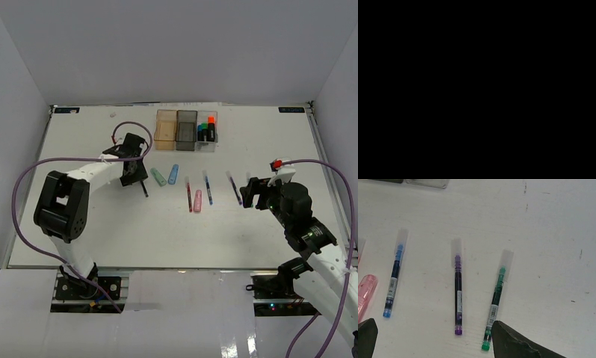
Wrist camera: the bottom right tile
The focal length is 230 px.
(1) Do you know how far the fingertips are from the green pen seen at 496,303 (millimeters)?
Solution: 172 mm.
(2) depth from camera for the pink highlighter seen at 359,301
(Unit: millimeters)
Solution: 330 mm.
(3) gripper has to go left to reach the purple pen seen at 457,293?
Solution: No.
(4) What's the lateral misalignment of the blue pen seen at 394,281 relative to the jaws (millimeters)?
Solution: 66 mm left.
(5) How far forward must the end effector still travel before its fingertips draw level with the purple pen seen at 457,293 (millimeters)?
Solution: 125 mm.
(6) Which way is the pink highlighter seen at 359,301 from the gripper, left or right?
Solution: Left.
